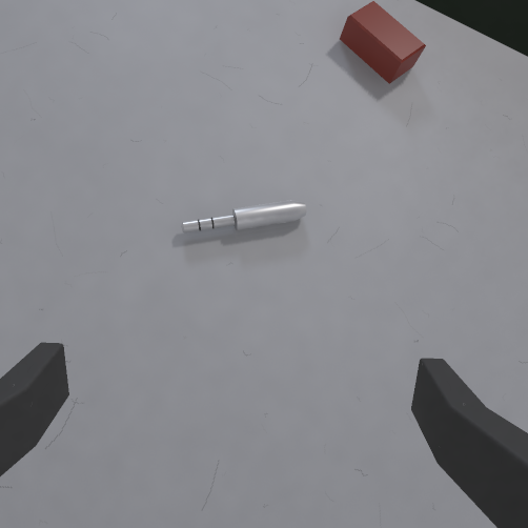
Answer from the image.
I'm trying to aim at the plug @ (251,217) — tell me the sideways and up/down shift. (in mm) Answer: Right 0 millimetres and up 2 millimetres
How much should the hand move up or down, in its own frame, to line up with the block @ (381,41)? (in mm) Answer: Up 100 millimetres
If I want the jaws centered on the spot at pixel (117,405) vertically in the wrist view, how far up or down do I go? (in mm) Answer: Down 76 millimetres
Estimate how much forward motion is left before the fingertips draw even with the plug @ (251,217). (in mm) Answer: About 148 millimetres
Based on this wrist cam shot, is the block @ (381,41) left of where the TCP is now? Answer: No
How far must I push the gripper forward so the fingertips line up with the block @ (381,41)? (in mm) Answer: About 235 millimetres
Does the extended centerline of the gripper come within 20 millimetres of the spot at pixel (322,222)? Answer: No
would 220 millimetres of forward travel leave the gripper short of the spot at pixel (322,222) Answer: No
